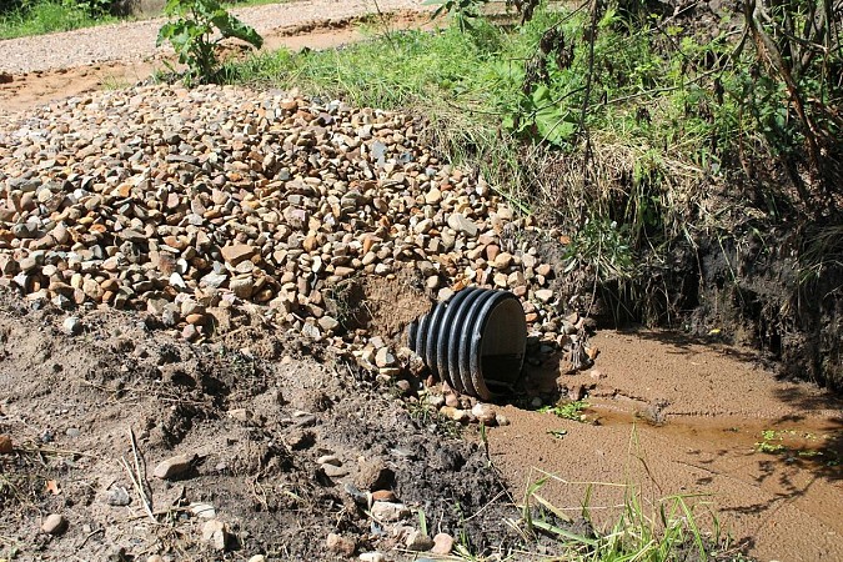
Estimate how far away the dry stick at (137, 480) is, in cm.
361.9
